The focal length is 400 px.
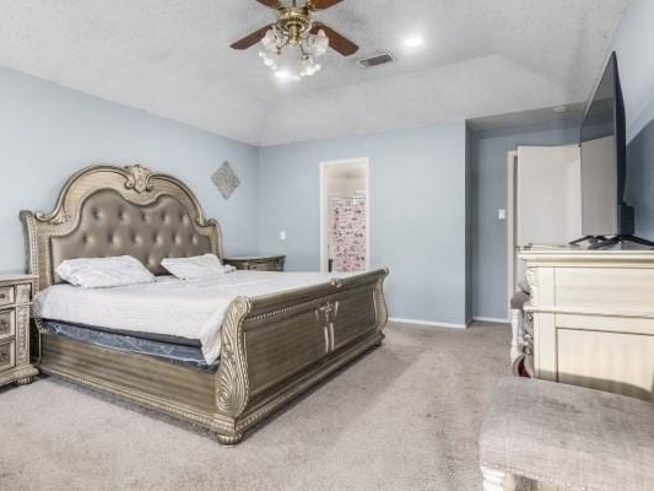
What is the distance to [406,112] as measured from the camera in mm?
4568

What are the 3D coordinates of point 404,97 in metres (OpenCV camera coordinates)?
(0.85, -1.63, 4.38)

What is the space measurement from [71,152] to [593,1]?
4169 millimetres

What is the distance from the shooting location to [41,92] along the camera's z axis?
3.27 metres

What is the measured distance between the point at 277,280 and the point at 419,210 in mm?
2230

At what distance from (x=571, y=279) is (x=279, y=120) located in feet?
14.1

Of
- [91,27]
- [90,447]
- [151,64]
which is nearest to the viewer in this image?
[90,447]

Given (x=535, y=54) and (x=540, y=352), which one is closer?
(x=540, y=352)

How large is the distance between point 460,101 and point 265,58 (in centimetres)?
258

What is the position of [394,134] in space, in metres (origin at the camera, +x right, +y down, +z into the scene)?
(0.83, -1.37, 4.89)

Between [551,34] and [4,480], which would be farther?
[551,34]

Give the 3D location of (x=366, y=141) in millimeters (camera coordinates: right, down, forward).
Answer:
(498, -1321, 5058)

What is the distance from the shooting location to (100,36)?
307 centimetres

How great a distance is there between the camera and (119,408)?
7.99 ft

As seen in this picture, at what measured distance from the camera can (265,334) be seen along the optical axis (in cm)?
218

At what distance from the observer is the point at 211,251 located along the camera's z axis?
4700 millimetres

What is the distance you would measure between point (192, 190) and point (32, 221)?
171 cm

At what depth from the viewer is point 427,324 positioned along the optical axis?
15.6ft

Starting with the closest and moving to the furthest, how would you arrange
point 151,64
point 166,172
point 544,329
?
point 544,329 → point 151,64 → point 166,172

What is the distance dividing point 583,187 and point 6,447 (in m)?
3.60

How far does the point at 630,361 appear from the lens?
5.10ft

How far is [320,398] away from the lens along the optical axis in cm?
258

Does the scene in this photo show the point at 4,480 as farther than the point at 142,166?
No
